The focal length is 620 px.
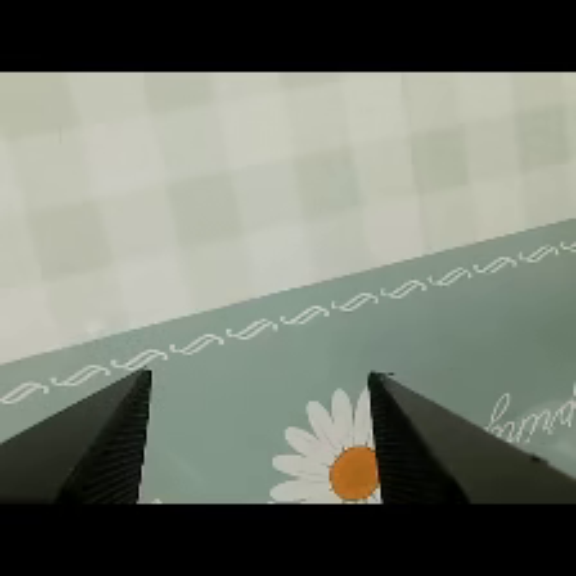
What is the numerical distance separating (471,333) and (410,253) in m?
0.073

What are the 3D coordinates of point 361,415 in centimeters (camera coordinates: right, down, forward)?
(6.1, 7.7, 40.6)

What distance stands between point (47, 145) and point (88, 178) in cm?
2.7

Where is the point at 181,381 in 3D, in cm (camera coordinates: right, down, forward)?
(-5.2, 5.1, 37.3)

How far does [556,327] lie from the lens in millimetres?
439

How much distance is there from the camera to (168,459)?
1.234ft

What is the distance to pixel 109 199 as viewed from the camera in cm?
34.9

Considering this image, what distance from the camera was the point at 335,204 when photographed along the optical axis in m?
0.384

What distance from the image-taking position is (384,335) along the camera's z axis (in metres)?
0.404

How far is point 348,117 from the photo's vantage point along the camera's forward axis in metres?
0.379

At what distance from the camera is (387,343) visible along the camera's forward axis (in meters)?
0.405

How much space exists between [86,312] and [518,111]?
1.002ft

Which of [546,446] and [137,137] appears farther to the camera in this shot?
[546,446]

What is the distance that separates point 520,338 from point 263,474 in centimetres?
20.2

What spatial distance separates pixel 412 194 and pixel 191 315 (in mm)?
161

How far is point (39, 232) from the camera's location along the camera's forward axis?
34.2 cm

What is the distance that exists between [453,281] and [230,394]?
0.546ft

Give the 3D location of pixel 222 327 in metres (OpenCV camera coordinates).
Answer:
(-0.028, 0.018, 0.375)

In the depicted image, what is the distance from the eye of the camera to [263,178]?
1.214ft

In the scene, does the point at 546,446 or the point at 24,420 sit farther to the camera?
the point at 546,446
